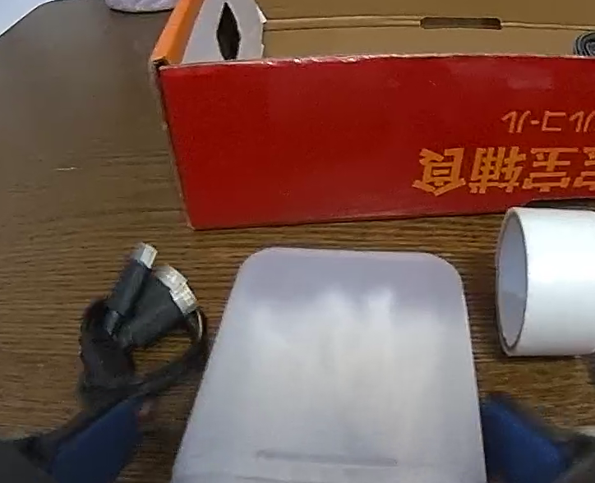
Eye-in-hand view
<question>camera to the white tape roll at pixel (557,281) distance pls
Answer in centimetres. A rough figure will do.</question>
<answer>15</answer>
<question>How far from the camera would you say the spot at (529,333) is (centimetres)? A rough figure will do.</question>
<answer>16</answer>
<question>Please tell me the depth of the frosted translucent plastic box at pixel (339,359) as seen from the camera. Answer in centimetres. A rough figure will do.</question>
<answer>13</answer>
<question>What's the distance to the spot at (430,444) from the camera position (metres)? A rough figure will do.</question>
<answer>0.11</answer>
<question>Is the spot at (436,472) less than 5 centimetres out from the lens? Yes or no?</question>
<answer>No</answer>
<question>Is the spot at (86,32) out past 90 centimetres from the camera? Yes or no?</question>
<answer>No</answer>
